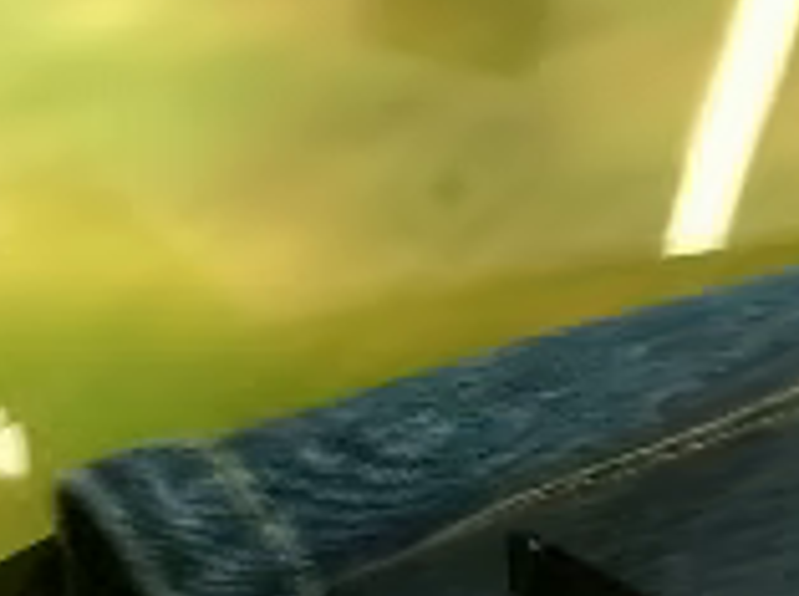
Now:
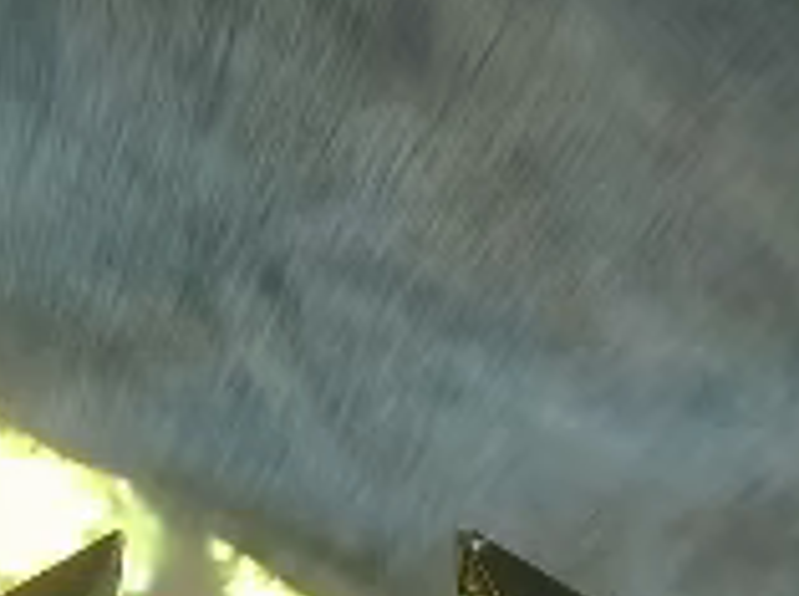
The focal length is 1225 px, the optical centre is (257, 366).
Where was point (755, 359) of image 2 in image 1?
out of view
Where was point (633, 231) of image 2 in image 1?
out of view
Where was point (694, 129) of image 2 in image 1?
out of view
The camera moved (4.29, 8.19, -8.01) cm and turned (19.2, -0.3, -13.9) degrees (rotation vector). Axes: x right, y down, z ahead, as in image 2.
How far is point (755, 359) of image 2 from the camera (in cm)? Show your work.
Match in image 1: out of view, so can't triangulate
Estimated depth ≈ 31.0 cm
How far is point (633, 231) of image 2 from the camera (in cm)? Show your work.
Match in image 1: out of view, so can't triangulate
Estimated depth ≈ 29.4 cm
